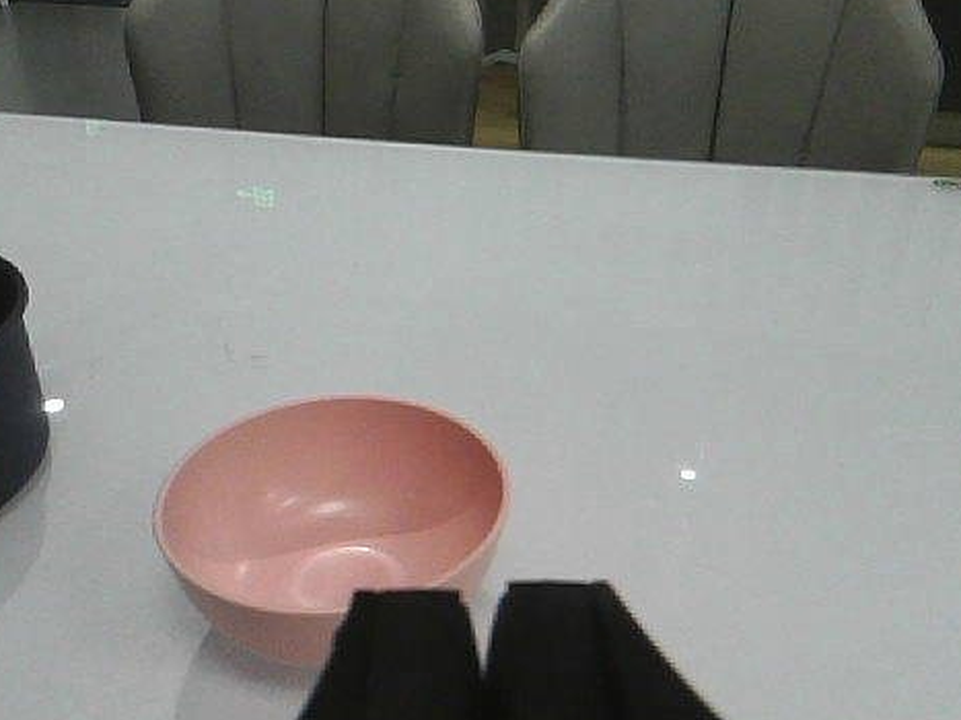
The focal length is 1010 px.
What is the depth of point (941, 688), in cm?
37.8
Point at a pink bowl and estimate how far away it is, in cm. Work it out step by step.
Location: (322, 500)
Opposite edges: (183, 584), (490, 449)
Size in the image = sqrt((490 - 183)^2 + (584 - 449)^2) = 335 px
Real size ≈ 13.2 cm
Distance from the camera = focal length * real size / size in the image = 1010 * 13.2 / 335 = 39.8 cm
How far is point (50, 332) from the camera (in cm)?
61.6
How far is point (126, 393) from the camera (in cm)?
55.6
